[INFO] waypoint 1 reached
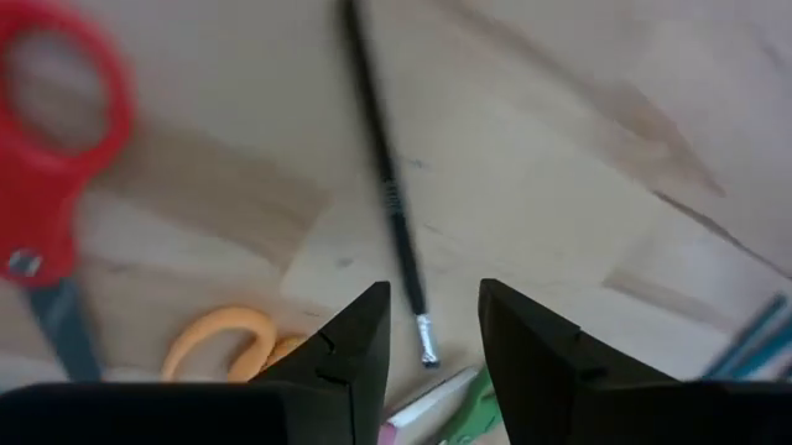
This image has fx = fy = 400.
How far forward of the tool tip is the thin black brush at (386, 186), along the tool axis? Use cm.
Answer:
2.0 cm
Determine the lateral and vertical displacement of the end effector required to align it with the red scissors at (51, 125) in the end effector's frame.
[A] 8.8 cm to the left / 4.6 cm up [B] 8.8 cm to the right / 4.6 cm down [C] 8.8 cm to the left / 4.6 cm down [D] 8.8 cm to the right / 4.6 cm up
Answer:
[A] 8.8 cm to the left / 4.6 cm up
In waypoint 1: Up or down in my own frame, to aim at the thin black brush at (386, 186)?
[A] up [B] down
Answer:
[A] up
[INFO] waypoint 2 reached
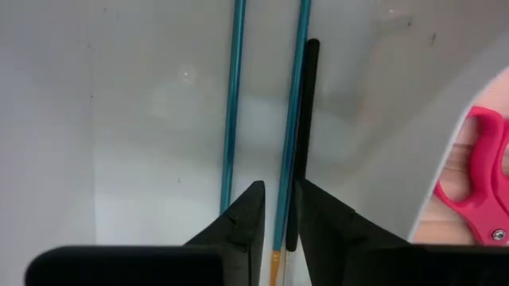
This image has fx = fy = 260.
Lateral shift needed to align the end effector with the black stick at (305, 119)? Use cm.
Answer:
1.3 cm to the right
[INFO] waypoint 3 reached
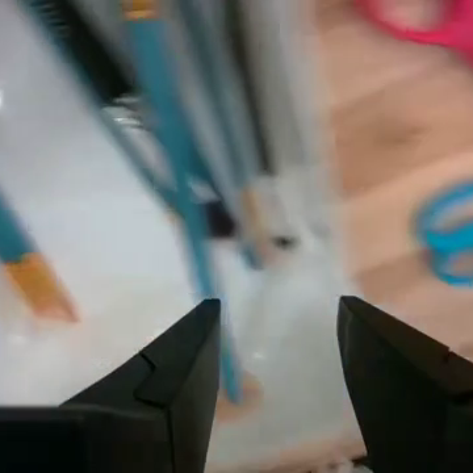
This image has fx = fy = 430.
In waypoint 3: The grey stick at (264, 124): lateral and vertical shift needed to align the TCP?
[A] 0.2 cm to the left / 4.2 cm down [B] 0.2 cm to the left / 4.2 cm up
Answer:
[B] 0.2 cm to the left / 4.2 cm up
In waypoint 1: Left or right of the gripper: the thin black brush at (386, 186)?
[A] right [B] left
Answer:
[B] left
